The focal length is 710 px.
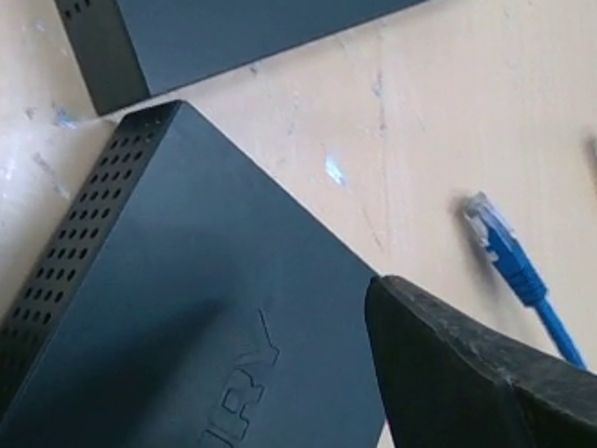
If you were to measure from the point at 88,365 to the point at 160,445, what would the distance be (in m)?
0.02

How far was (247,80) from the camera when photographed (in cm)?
19.7

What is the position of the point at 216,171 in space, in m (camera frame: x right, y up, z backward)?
(-0.018, 0.012, -0.157)

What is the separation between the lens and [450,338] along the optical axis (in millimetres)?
109

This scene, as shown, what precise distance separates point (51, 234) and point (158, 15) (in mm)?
54

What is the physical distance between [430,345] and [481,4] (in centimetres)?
19.6

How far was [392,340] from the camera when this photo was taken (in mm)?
139

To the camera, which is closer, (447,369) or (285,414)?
(447,369)

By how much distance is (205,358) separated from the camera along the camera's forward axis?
153mm

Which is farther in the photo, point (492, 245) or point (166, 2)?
point (492, 245)

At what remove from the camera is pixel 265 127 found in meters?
0.20

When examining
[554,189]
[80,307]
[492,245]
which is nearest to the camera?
[80,307]

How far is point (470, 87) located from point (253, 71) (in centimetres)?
10.3

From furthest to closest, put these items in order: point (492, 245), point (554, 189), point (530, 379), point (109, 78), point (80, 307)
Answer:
point (554, 189)
point (492, 245)
point (109, 78)
point (80, 307)
point (530, 379)

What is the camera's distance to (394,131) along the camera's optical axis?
0.24 meters

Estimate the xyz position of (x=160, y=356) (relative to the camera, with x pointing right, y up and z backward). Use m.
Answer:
(-0.029, -0.027, -0.145)

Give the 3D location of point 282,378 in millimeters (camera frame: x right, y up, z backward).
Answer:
(-4, -36, -168)

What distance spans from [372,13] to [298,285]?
0.256 feet

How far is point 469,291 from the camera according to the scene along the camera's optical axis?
0.858 ft

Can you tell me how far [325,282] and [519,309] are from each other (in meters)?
0.13

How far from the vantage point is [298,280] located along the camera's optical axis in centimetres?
17.3

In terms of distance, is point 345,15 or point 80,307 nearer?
point 80,307

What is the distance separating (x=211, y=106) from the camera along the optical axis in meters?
0.19
